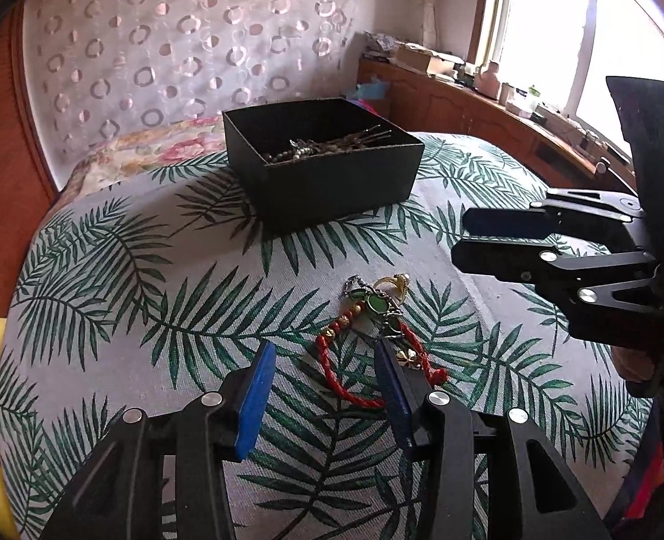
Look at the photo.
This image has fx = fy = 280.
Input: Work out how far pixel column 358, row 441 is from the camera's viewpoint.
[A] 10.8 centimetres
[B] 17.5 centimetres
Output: [A]
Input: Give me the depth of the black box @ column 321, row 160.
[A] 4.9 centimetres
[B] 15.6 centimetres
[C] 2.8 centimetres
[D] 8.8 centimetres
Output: [B]
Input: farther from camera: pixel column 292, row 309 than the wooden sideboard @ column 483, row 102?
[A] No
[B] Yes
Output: [A]
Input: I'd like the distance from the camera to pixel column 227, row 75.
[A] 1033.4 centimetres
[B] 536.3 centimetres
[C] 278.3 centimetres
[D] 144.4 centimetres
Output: [D]
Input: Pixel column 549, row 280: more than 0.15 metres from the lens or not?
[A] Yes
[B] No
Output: [B]
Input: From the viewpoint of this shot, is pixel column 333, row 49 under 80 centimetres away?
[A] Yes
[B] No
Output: [B]
